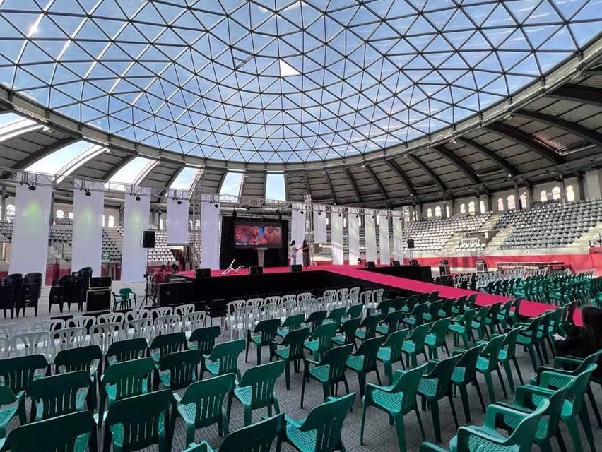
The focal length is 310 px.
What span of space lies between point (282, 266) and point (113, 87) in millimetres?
17749

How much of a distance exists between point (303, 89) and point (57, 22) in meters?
14.6

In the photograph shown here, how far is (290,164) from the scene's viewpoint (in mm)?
34316

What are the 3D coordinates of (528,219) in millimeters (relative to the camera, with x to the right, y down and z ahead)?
(22422, -633, 31116)

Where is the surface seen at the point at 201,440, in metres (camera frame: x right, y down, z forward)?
(-1.24, 2.66, 3.80)

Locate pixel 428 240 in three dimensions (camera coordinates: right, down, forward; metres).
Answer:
(15.84, 1.84, 38.95)

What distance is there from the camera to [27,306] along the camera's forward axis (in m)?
13.4

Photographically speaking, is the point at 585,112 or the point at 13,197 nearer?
the point at 585,112

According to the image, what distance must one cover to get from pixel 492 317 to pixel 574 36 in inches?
641

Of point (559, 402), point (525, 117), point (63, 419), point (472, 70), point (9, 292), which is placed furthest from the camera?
point (525, 117)

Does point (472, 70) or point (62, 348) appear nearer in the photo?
point (62, 348)

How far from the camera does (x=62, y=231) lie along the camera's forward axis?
3062 centimetres

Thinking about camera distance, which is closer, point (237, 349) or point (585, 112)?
point (237, 349)

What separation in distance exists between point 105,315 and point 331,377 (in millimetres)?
5293

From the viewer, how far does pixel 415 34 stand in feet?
57.7

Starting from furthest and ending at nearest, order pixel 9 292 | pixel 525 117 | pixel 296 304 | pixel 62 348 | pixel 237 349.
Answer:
pixel 525 117, pixel 9 292, pixel 296 304, pixel 62 348, pixel 237 349

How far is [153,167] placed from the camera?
101 ft

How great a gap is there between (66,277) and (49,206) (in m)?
3.52

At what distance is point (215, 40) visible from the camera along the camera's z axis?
726 inches

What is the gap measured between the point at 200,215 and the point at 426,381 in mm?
18591

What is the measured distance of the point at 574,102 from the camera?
2103 centimetres

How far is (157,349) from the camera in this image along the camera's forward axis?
216 inches

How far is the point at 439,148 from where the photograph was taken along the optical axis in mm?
31226
